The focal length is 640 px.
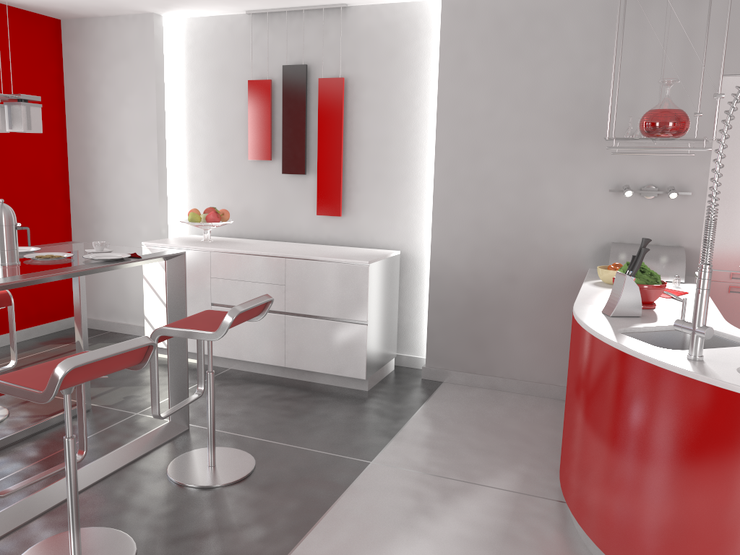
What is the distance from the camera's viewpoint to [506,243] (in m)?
4.20

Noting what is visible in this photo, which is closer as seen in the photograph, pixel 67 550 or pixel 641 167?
pixel 67 550

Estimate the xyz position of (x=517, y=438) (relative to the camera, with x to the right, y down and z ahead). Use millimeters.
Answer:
(821, 897, 3576)

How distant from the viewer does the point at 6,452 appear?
324cm

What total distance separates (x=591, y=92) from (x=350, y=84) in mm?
1704

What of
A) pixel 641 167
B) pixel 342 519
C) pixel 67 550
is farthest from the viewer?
pixel 641 167

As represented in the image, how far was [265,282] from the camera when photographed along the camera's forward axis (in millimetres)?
4380

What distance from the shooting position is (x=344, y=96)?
469 centimetres

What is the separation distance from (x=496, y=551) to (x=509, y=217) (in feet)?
7.38

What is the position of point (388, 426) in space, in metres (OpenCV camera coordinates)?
(0.11, 0.86, 3.69)

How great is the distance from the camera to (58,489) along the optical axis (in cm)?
281

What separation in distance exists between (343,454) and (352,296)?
115 cm

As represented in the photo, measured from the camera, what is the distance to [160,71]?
5.08 metres

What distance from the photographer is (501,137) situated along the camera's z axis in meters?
4.11

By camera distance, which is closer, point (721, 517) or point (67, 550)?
point (721, 517)

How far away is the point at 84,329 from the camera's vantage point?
12.2ft

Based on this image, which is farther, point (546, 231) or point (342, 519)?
point (546, 231)

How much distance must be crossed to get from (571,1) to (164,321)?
3494 millimetres

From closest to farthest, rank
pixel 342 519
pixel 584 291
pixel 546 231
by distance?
1. pixel 342 519
2. pixel 584 291
3. pixel 546 231

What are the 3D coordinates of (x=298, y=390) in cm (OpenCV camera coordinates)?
(-48, 75, 424)

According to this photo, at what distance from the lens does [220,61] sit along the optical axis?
16.5 ft

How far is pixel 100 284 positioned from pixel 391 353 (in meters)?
2.69

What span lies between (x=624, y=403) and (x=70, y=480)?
1979mm
